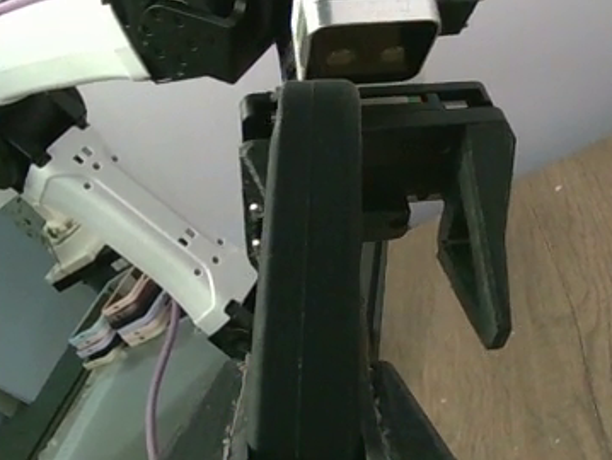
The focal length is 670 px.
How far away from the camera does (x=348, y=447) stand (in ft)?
0.235

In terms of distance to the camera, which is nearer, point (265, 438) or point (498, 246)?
point (265, 438)

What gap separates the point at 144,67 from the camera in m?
0.366

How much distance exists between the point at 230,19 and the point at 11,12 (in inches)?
7.73

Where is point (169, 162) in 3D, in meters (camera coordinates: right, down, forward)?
(-0.180, -0.090, 0.872)

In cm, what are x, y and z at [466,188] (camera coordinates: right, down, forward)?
(5.9, -1.6, 24.6)

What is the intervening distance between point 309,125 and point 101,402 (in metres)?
0.931

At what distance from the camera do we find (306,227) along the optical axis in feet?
0.277

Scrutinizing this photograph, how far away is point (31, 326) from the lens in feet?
11.738

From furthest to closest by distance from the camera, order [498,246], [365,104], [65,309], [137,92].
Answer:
[65,309] → [137,92] → [365,104] → [498,246]

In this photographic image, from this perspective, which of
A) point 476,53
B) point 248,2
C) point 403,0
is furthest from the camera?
point 476,53

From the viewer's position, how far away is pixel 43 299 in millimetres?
3609

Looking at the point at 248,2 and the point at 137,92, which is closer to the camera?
the point at 248,2

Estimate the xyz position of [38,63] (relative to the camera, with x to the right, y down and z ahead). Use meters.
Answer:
(-0.176, -0.109, 0.426)

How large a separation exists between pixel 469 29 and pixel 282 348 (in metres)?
0.699

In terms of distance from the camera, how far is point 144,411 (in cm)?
84.9

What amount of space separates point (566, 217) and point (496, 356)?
16.7cm

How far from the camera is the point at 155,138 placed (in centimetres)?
85.4

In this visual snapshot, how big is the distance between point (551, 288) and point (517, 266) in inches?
2.08

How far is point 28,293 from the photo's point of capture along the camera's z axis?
3.571 metres

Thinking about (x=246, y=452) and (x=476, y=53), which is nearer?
(x=246, y=452)

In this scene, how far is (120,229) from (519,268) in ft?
1.167

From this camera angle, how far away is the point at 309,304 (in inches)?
3.13
